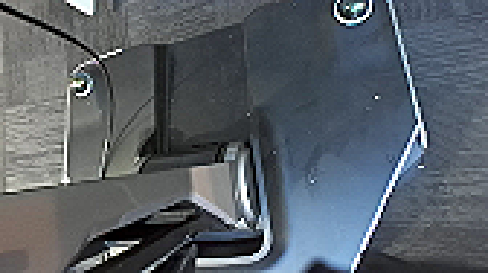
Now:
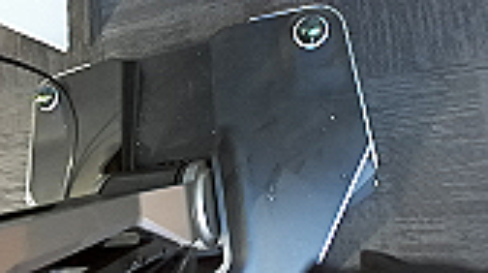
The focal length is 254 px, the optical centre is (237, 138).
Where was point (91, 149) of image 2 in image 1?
[126, 133]
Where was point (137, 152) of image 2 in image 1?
[171, 136]
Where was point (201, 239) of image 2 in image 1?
[244, 219]
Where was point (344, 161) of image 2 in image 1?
[390, 142]
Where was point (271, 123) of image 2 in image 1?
[310, 104]
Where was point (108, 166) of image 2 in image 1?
[144, 149]
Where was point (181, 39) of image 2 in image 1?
[207, 25]
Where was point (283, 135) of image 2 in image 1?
[323, 115]
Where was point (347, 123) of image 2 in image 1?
[393, 103]
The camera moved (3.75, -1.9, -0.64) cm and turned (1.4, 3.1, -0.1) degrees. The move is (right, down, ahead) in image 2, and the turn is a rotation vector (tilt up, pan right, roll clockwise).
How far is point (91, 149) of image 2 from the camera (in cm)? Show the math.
Match in image 1: (126, 133)
Lens distortion: small
Without the rotation = (126, 133) rotated by (-1.4, -3.1, 0.1) degrees = (109, 139)
Disparity in x = 109 - 91 = 18 px
Pixels from centre = 109 - 237 = -128 px
Depth = (focal length × move right - pixels from centre × move ahead) / disparity = (254 × 3.75 - (-128) × (-0.64)) / 18 = (952.5 - 81.92) / 18 = 870.58 / 18 = 48.4 cm
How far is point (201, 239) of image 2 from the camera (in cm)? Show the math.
Match in image 1: (244, 219)
Lens distortion: small
Without the rotation = (244, 219) rotated by (-1.4, -3.1, 0.1) degrees = (230, 226)
Disparity in x = 230 - 201 = 29 px
Pixels from centre = 230 - 237 = -7 px
Depth = (focal length × move right - pixels from centre × move ahead) / disparity = (254 × 3.75 - (-7) × (-0.64)) / 29 = (952.5 - 4.48) / 29 = 948.02 / 29 = 32.7 cm
